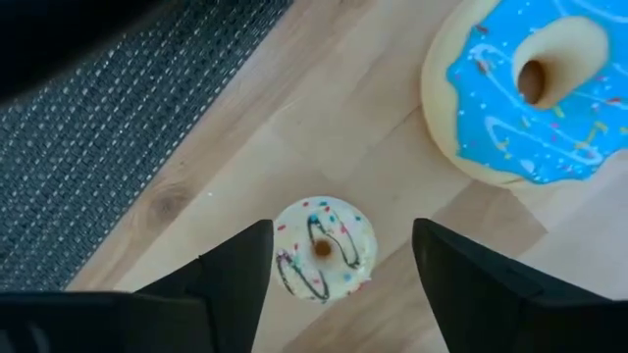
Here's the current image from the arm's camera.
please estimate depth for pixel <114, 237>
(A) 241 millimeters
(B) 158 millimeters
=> B
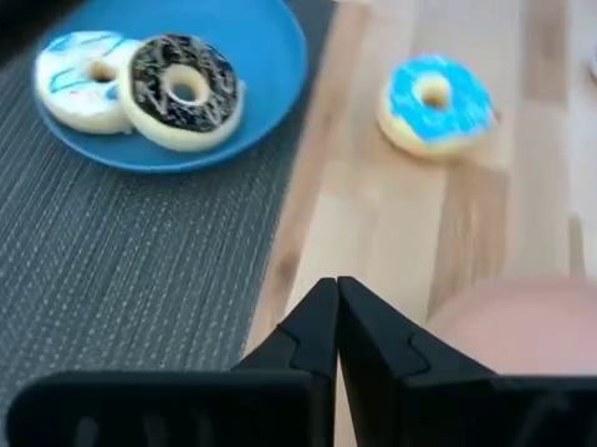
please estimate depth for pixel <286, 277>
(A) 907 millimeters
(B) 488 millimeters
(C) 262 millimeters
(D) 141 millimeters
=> C
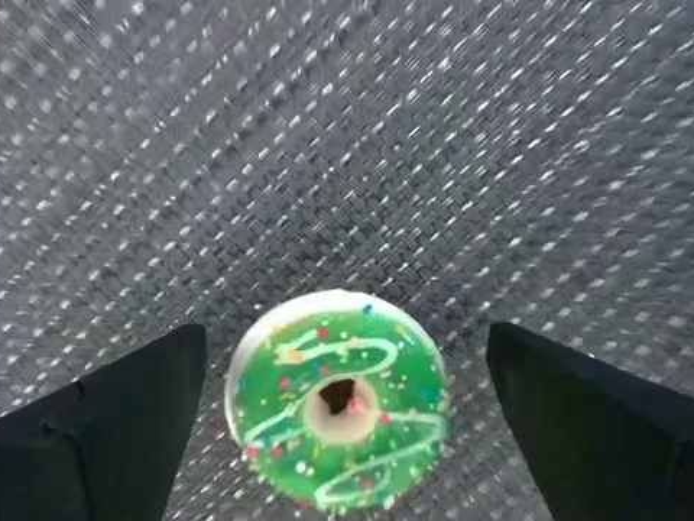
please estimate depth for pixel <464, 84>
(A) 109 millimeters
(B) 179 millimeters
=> A
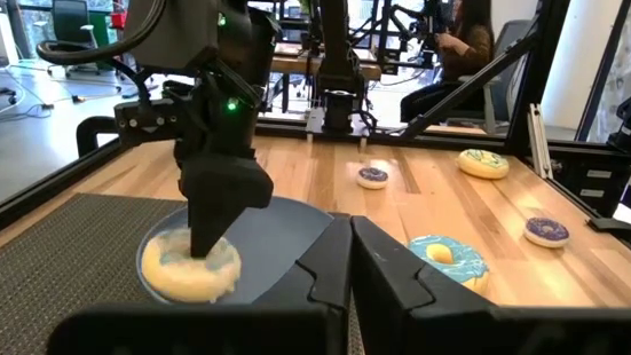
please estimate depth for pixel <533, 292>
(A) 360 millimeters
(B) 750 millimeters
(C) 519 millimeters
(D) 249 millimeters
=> A
